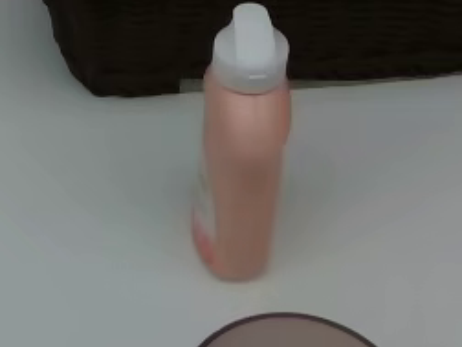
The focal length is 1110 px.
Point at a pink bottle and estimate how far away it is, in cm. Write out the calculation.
Pixel: (246, 87)
Edge pixels: (205, 139), (285, 145)
Span in pixels = √((285 - 205)² + (145 - 139)²) = 80 px
Actual span ≈ 3.1 cm
Distance = focal length × actual span / span in pixels = 1110 × 3.1 / 80 = 43.0 cm
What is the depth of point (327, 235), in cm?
49.0
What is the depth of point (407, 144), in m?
0.527
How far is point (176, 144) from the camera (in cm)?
52.6
